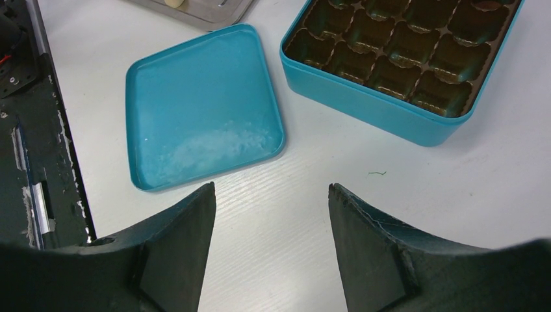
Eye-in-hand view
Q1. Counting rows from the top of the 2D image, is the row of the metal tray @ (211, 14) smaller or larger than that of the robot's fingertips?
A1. smaller

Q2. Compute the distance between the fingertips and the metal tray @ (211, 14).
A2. roughly 0.33 meters

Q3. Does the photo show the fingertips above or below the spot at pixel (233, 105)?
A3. below

